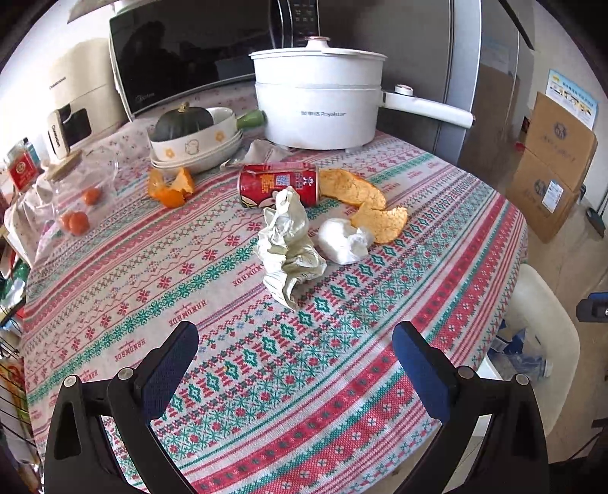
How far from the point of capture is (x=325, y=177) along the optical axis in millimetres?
278

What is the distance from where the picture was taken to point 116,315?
18.6 centimetres

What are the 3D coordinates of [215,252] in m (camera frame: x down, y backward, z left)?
(-0.004, -0.235, 0.085)

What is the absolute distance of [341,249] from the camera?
0.186m

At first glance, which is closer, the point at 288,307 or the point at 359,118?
the point at 288,307

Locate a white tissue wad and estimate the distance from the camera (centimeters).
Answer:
(344, 241), 18.3 centimeters

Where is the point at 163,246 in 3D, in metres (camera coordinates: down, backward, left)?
(-0.012, -0.245, 0.158)

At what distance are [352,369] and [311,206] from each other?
171 mm

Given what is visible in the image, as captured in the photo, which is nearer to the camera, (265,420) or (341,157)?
(265,420)

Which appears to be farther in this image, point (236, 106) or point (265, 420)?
point (236, 106)

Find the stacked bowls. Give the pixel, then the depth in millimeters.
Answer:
(198, 150), 299 millimeters

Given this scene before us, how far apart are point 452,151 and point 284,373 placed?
0.573 meters

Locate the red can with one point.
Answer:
[279, 185]

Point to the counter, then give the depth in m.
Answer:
(160, 304), 0.195 m

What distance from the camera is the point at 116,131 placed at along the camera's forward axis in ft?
1.207

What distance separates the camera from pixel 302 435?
0.408 feet

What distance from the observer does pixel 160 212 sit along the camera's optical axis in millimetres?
288

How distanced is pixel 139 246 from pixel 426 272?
0.328 meters

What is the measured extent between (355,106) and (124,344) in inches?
16.50

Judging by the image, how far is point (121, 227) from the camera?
27.7cm

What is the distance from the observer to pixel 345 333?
0.172 meters
